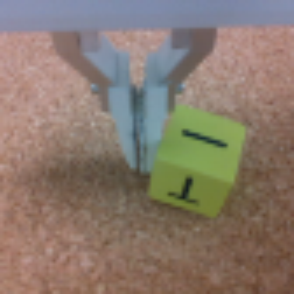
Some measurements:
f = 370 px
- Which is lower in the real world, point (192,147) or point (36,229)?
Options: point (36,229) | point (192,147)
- point (36,229)
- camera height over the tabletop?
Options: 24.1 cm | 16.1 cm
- 16.1 cm
